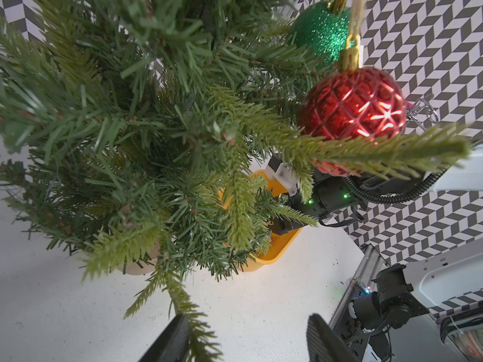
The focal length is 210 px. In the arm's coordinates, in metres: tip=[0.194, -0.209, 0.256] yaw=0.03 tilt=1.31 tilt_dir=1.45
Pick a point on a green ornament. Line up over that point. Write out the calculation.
Green ornament: at (319, 28)
Spot straight below the gripper: below the picture
Gap right in the picture ≈ 0.014 m
Gap up in the picture ≈ 0.152 m
Picture right, in the arm's axes = (cos(yaw), sin(yaw)) = (cos(0.03), sin(0.03)) = (1.000, 0.030)
Picture up, in the arm's axes = (-sin(yaw), cos(yaw)) = (-0.030, 1.000)
Move = gap right × picture right + gap up × picture up = 0.014 × (1.000, 0.030) + 0.152 × (-0.030, 1.000) = (0.009, 0.152) m
Target = tip + move = (0.194, -0.209) + (0.009, 0.152) = (0.203, -0.057) m
Distance to move = √(0.009² + 0.152²) = 0.152 m
Lined up to begin with (within 0.02 m)? 0.152 ≥ 0.02, so no
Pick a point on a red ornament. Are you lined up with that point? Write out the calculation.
Red ornament: at (353, 105)
Spot straight below the gripper: below the picture
Gap right in the picture ≈ 0.020 m
Gap up in the picture ≈ 0.069 m
Picture right, in the arm's axes = (cos(yaw), sin(yaw)) = (cos(0.03), sin(0.03)) = (1.000, 0.030)
Picture up, in the arm's axes = (-sin(yaw), cos(yaw)) = (-0.030, 1.000)
Move = gap right × picture right + gap up × picture up = 0.020 × (1.000, 0.030) + 0.069 × (-0.030, 1.000) = (0.018, 0.070) m
Target = tip + move = (0.194, -0.209) + (0.018, 0.070) = (0.212, -0.139) m
Distance to move = √(0.018² + 0.070²) = 0.072 m
Lined up (within 0.02 m)? 0.072 ≥ 0.02, so no
